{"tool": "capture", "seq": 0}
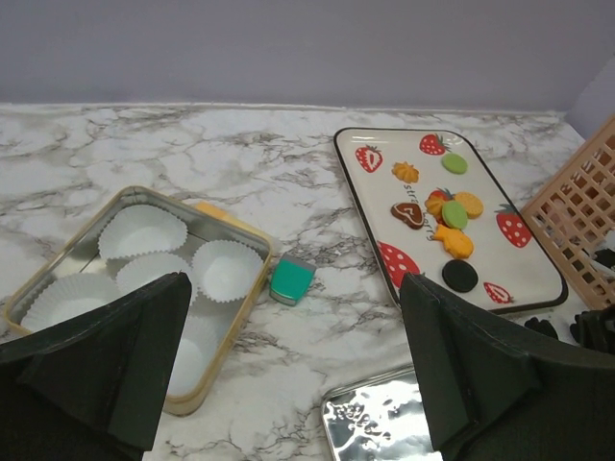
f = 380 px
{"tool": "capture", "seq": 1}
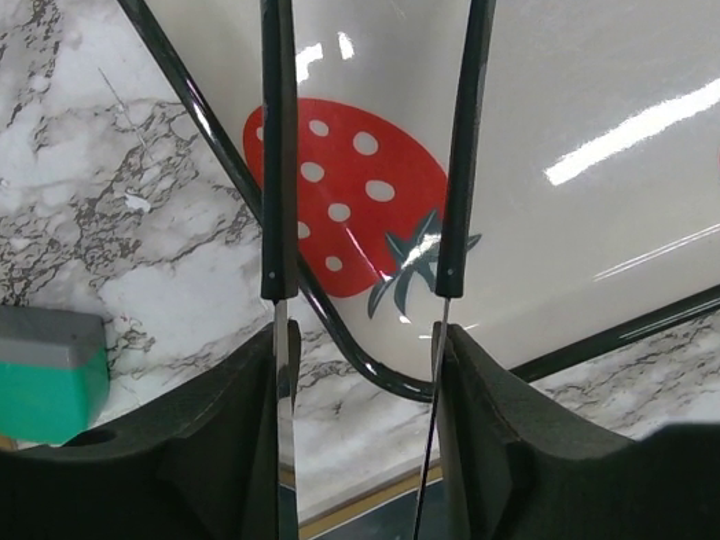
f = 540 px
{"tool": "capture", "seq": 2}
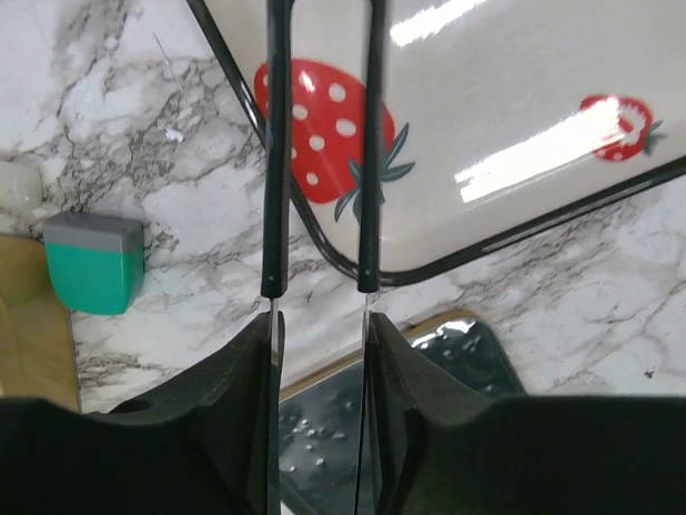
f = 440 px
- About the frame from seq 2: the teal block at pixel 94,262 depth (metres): 0.220
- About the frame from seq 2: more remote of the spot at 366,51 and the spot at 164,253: spot at 164,253
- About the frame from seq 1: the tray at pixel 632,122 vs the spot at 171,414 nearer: spot at 171,414
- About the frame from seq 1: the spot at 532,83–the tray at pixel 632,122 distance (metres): 0.036
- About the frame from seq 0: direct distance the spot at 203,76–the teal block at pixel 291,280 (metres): 0.379
